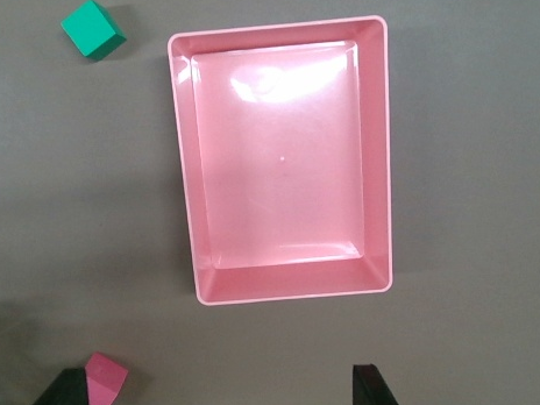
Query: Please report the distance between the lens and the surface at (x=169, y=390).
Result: 0.688 meters
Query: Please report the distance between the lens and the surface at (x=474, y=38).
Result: 0.589 meters
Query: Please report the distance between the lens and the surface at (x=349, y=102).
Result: 0.601 meters
